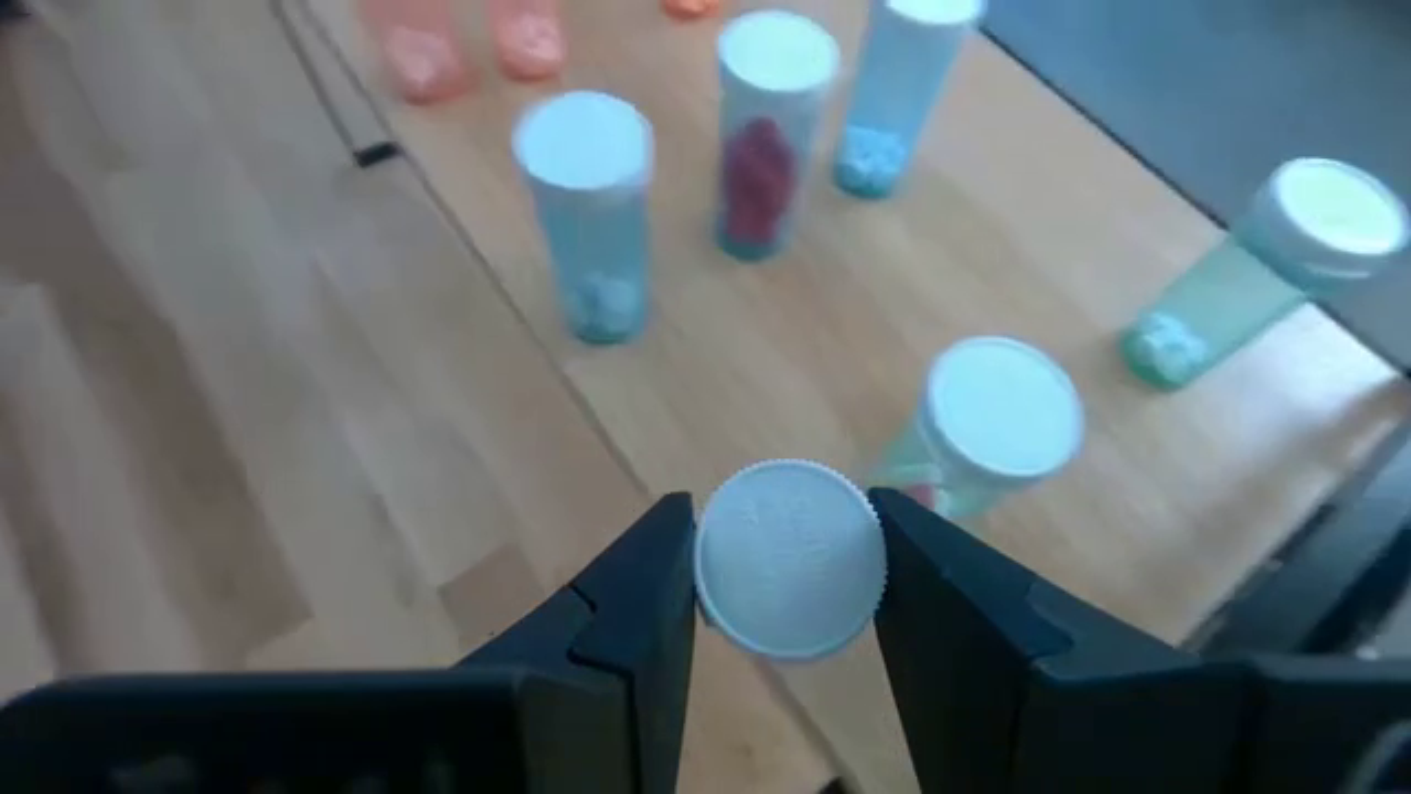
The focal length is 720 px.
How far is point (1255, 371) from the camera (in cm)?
20.1
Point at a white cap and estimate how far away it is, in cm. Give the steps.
Pixel: (790, 552)
Edges: (790, 462), (790, 658)
Span in pixels = 658 - 462 = 196 px
Actual span ≈ 2.5 cm
Depth = focal length × actual span / span in pixels = 720 × 2.5 / 196 = 9.2 cm
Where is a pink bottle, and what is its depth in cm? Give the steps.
Pixel: (433, 40)
Edges: (382, 56), (456, 34)
Span in pixels = √((456 - 382)² + (56 - 34)²) = 77 px
Actual span ≈ 2.3 cm
Depth = focal length × actual span / span in pixels = 720 × 2.3 / 77 = 21.5 cm
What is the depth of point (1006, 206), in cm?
22.3
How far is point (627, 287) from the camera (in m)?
0.17
